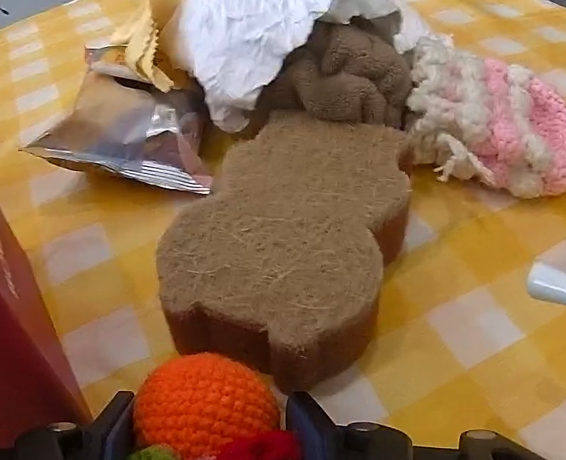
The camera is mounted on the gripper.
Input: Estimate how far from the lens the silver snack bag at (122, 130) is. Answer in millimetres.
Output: 230mm
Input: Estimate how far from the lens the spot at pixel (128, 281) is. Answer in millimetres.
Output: 208mm
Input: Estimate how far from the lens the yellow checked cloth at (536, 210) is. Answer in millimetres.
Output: 226mm
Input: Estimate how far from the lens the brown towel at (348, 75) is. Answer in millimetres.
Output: 221mm
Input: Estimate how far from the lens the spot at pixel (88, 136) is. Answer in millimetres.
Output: 226mm
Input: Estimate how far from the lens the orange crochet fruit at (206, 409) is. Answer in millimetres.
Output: 120mm
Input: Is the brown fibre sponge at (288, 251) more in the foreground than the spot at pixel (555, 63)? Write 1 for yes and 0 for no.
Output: 1
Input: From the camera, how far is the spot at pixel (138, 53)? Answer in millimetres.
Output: 230mm
